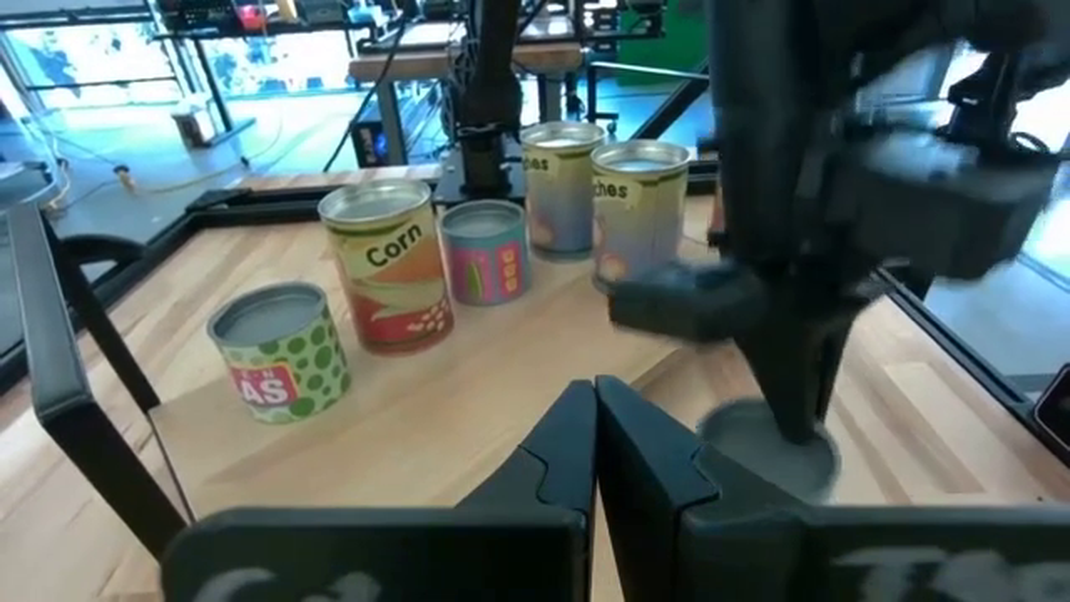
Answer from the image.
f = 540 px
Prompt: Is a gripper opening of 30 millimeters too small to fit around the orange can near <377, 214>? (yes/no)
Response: yes

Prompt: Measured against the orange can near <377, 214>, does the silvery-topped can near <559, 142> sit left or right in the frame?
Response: right

